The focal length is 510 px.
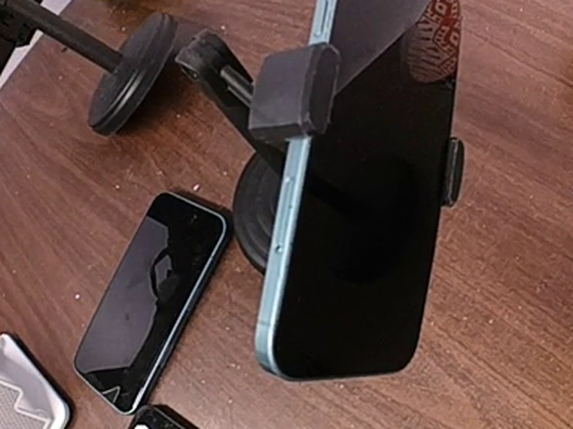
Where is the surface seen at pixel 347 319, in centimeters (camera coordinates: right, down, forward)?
(1.7, 3.0, 14.2)

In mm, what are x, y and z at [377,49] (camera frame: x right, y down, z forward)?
(27, -49, 143)

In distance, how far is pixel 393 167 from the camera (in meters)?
0.153

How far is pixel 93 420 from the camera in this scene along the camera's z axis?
1.037 ft

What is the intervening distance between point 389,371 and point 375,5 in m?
0.117

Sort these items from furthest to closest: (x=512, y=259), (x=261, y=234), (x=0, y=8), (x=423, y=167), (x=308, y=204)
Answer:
(x=0, y=8)
(x=261, y=234)
(x=512, y=259)
(x=423, y=167)
(x=308, y=204)

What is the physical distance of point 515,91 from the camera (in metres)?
0.289

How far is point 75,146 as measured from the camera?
1.415 ft

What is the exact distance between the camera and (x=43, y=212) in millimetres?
416

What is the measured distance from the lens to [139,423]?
0.970ft

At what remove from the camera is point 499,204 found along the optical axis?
26.8 cm

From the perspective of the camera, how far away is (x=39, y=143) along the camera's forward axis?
458 millimetres

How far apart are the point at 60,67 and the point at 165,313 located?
33.3 centimetres

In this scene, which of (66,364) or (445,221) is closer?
(445,221)

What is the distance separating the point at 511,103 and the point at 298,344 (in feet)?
0.764

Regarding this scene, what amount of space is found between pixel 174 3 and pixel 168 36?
0.096 metres

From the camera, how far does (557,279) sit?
24.0 cm

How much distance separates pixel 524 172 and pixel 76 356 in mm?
324

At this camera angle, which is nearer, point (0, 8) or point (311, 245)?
point (311, 245)

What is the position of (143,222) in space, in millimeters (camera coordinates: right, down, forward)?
(-102, 6, 353)

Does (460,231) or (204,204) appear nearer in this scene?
(460,231)

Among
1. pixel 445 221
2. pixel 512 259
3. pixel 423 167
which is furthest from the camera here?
pixel 445 221

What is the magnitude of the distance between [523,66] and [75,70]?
0.420m
